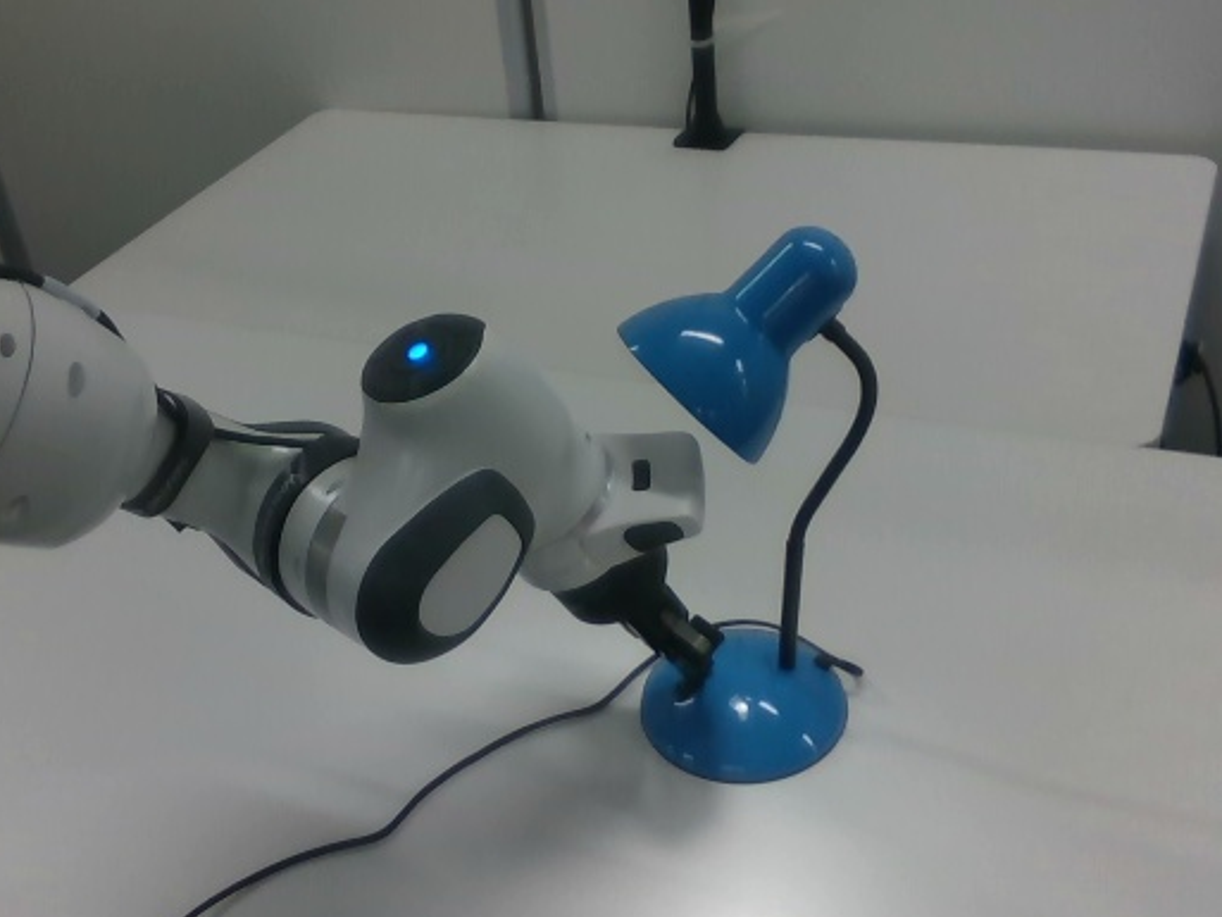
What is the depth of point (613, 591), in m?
0.851
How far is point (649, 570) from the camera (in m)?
0.858
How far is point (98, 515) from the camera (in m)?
0.603
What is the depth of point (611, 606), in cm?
85.8
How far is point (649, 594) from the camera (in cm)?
86.4
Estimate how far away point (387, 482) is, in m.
0.728
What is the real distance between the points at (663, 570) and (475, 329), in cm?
21.8
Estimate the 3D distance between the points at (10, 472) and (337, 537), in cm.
21.2
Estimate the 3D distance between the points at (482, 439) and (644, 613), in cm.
19.5
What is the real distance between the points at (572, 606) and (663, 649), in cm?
9.2
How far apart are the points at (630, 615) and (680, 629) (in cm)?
3.7
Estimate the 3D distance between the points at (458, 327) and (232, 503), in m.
0.161
